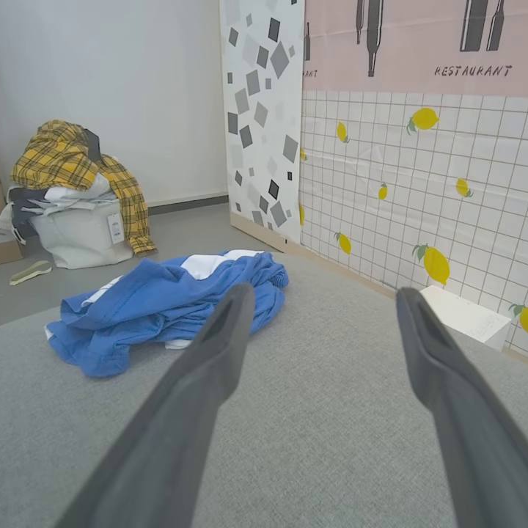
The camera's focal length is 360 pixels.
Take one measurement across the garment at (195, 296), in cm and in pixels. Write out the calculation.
Actual size ≈ 26.2 cm
Endpoints: (48, 341), (285, 270)
Apparent size = √((285 - 48)² + (341 - 270)²) = 247 px
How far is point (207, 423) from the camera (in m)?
0.076
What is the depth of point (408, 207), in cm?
98.1
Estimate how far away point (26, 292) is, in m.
1.202
